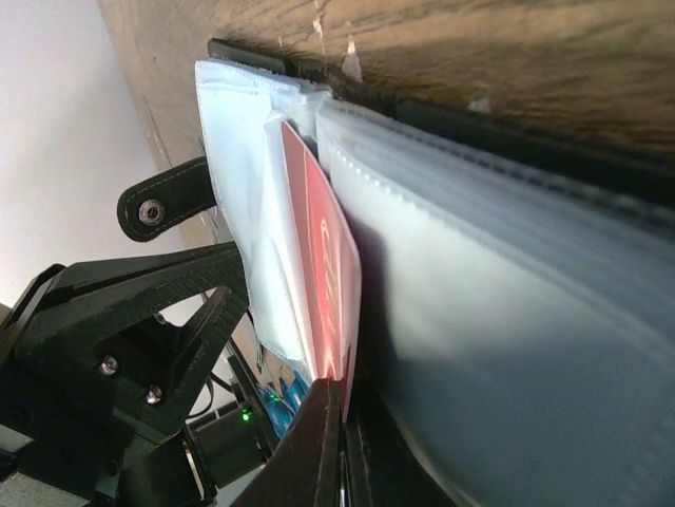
From where this photo was taken, how far away is pixel [172, 50]?
(A) 9.0cm (B) 19.5cm

B

camera to pixel [105, 283] distance pls
(A) 27.4cm (B) 15.1cm

B

Next: pixel [50, 100] or pixel [152, 313], which is closer to the camera?
(A) pixel [152, 313] (B) pixel [50, 100]

A

Less than 20cm between the lens and pixel [225, 172]?
(A) No (B) Yes

B

